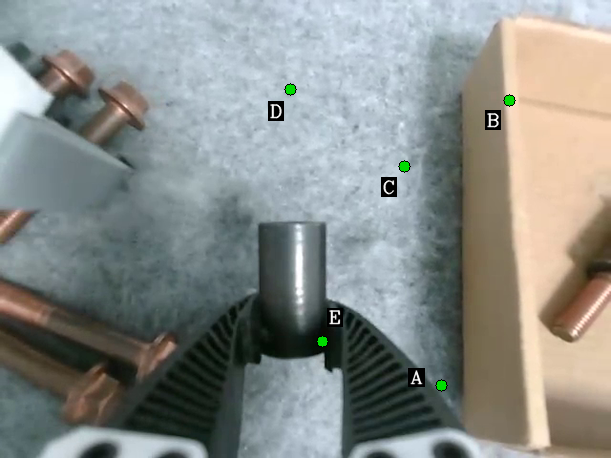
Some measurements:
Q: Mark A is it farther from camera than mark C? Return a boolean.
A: false
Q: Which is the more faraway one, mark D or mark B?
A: mark D
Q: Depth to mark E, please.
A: about 0.121 meters
